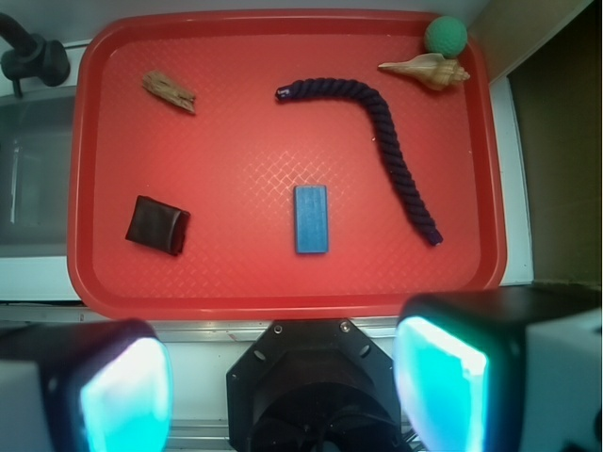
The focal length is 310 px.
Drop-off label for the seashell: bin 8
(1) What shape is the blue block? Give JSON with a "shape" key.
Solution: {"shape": "rectangular"}
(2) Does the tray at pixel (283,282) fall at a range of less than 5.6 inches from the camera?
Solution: no
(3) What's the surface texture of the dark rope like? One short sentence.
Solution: It has a twisted, ridged texture.
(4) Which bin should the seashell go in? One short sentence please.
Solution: The seashell should go in bin 8.
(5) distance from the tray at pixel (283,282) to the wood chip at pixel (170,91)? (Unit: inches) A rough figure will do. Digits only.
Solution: 8
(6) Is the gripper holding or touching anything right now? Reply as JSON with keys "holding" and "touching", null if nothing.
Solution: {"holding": null, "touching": null}
